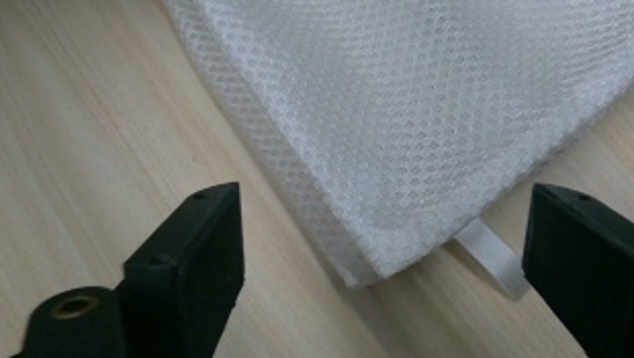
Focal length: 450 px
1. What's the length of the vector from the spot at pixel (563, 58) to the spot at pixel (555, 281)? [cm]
9.7 centimetres
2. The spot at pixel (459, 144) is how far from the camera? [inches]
5.7 inches
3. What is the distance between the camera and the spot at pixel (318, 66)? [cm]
15.9 centimetres
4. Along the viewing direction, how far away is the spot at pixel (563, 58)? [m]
0.149 metres
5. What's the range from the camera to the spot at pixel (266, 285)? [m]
0.151 metres
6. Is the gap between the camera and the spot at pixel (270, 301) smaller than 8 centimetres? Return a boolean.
false
